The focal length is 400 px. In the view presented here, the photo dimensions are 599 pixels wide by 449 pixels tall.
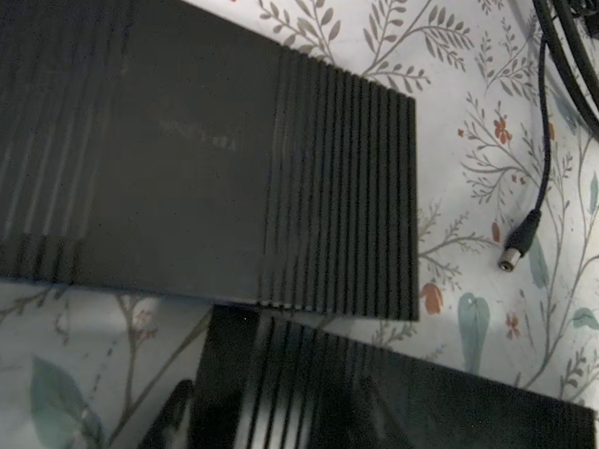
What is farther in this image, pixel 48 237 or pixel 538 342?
pixel 538 342

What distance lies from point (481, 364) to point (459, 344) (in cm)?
1.4

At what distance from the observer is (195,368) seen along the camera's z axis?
11.1 cm

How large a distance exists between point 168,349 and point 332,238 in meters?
0.051

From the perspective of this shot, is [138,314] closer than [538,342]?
Yes

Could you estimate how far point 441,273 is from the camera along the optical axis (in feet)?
0.549

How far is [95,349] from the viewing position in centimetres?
9.8

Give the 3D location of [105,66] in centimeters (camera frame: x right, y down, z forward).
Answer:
(-4.2, -3.2, 8.1)

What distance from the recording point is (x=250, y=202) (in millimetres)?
95

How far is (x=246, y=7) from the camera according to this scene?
0.133 metres

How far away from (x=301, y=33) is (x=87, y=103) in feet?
0.300

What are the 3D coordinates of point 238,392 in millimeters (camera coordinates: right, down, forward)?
(-13, 33, 91)

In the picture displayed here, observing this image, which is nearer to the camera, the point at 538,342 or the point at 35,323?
the point at 35,323

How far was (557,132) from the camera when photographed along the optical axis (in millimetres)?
236

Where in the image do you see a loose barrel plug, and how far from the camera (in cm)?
(520,243), 18.9 cm

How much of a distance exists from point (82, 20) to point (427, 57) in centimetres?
15.0

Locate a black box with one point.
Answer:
(476, 436)

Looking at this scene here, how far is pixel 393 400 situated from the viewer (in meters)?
0.110

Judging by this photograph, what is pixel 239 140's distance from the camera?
3.75 inches
